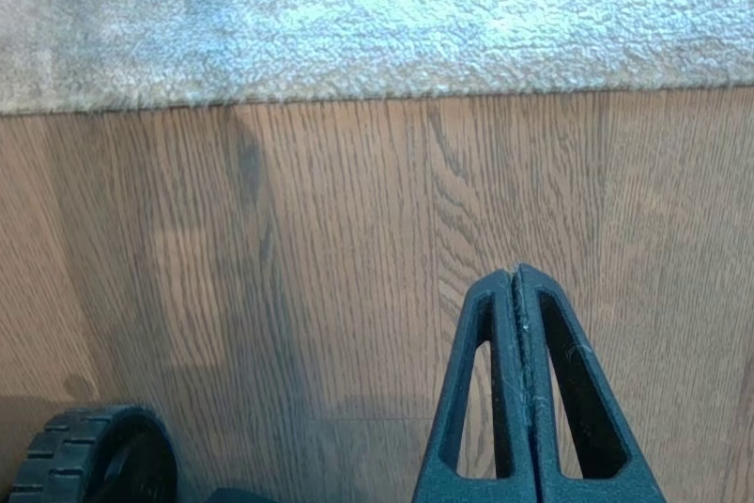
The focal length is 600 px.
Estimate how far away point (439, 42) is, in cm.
40.2
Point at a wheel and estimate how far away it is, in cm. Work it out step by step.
Pixel: (97, 476)
Edge pixels: (22, 461), (176, 468)
Size in pixels = sqrt((176 - 22)**2 + (468 - 461)**2) = 154 px
True size ~ 12.1 cm
Distance from the camera = focal length * true size / size in pixels = 600 * 12.1 / 154 = 47.1 cm
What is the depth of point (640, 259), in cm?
46.2
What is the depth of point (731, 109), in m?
0.414
